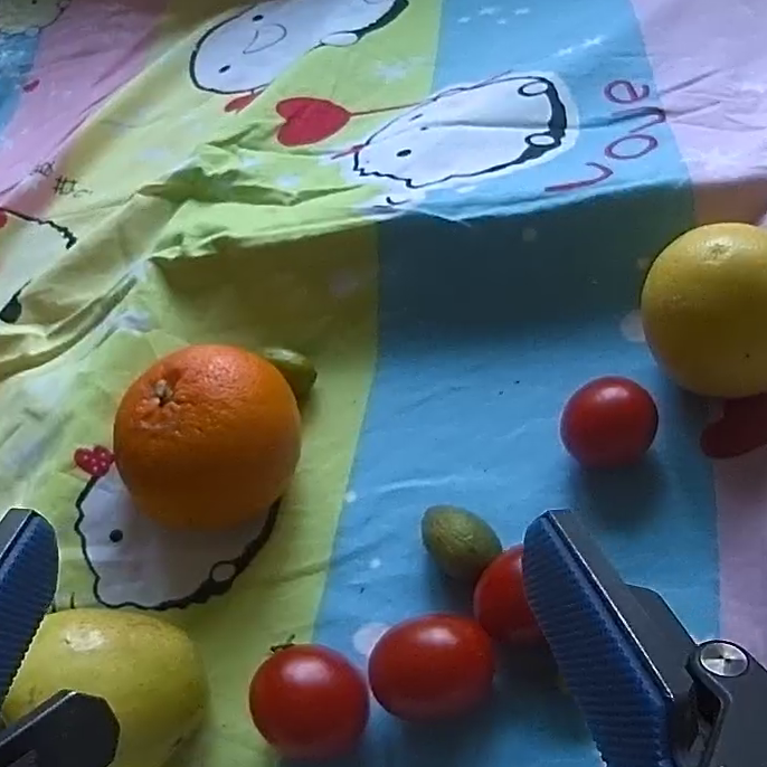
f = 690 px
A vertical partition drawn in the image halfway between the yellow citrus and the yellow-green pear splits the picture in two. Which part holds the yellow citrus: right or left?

right

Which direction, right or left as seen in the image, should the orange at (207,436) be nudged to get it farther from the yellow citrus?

left

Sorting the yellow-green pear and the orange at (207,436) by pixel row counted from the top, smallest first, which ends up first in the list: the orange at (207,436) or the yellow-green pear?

the orange

